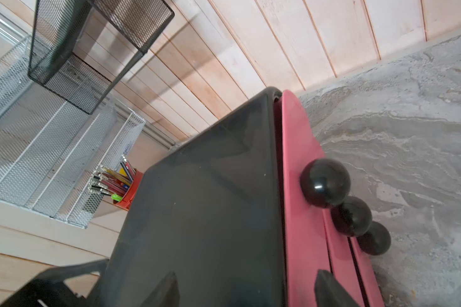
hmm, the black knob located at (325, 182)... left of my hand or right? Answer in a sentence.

With the gripper as reference, the black knob located at (325, 182) sits to the right.

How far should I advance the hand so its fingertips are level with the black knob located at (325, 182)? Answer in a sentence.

The remaining forward travel before the fingers are even with the black knob located at (325, 182) is 0.052m.

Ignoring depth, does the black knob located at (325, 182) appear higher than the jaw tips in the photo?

Yes.

